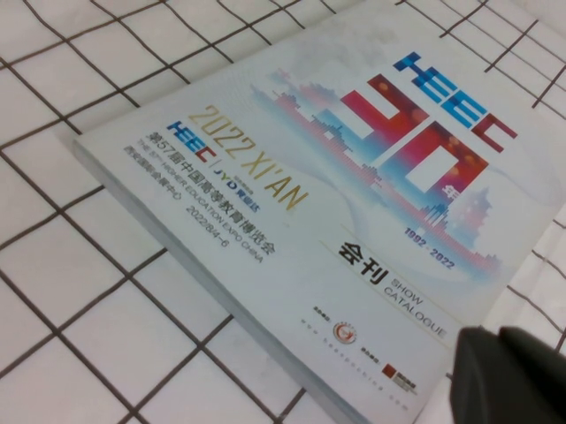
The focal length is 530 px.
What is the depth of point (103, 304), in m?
0.248
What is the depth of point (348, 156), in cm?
33.2
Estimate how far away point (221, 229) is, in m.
0.276
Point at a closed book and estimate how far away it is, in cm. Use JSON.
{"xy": [309, 185], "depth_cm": 31.0}
